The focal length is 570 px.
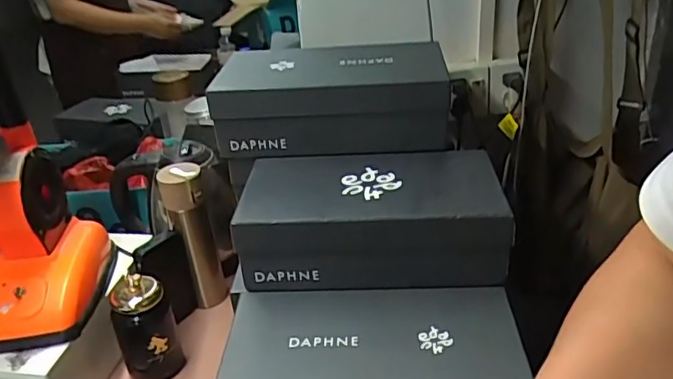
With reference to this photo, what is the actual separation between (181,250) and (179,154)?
15.5 centimetres

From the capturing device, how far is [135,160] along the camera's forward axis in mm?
916

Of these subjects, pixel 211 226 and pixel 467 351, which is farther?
pixel 211 226

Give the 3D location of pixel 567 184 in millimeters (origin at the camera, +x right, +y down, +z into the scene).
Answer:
(395, -8, 968)

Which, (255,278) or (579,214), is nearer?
(255,278)

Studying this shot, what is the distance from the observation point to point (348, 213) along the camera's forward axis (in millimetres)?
602

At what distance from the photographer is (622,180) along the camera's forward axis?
88.0 centimetres

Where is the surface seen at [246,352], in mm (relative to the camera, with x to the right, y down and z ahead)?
(-89, 162, 563)

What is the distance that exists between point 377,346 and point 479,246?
0.151m

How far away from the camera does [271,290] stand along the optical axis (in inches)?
25.35

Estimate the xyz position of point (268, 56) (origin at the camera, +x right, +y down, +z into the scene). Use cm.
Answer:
(-9.4, -18.4, 78.0)

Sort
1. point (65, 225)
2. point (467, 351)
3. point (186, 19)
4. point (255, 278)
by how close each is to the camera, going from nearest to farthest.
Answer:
point (467, 351)
point (255, 278)
point (65, 225)
point (186, 19)

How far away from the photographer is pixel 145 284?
29.45 inches

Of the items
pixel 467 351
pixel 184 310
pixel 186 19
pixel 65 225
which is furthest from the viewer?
pixel 186 19

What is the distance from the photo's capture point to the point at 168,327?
2.569ft

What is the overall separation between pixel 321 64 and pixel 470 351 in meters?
0.389

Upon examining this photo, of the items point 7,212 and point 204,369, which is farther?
point 204,369

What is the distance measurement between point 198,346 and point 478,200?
0.534m

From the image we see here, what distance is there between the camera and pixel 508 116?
87.8cm

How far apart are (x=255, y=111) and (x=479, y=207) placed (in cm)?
29.4

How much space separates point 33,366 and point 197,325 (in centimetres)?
26.5

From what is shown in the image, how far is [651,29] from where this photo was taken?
881mm

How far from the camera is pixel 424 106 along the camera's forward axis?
2.249ft
